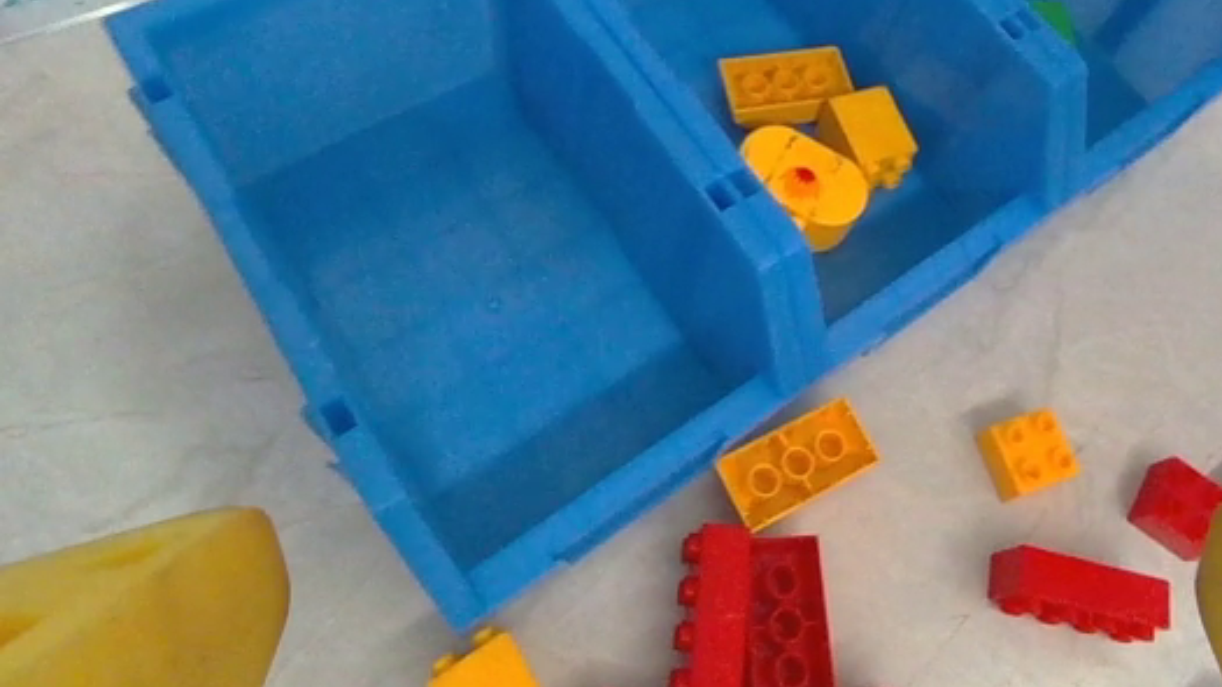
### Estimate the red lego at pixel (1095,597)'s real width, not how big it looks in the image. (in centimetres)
~2.6 centimetres

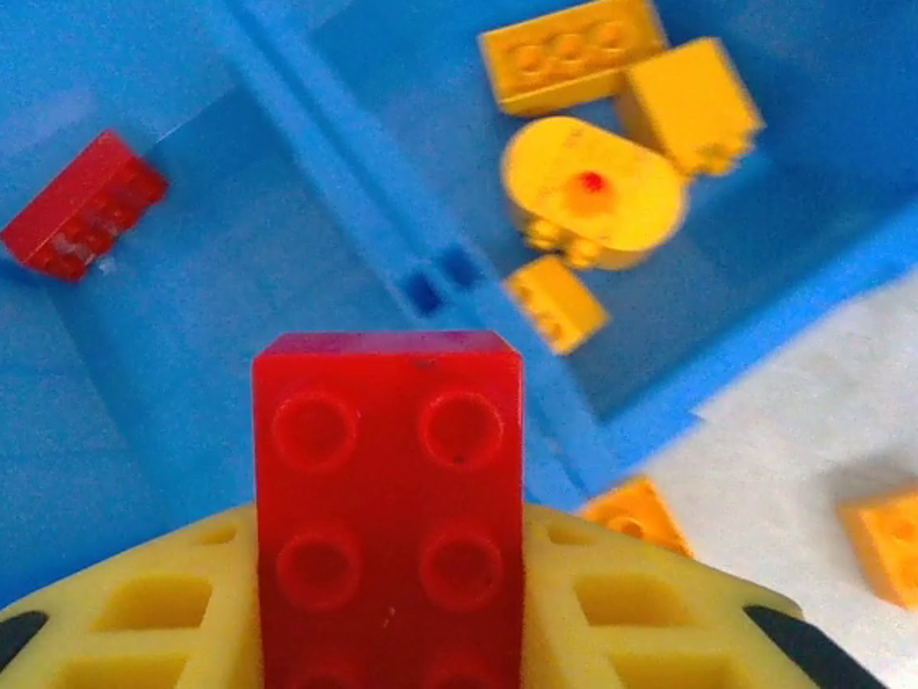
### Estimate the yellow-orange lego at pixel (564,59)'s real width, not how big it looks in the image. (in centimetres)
~3.7 centimetres

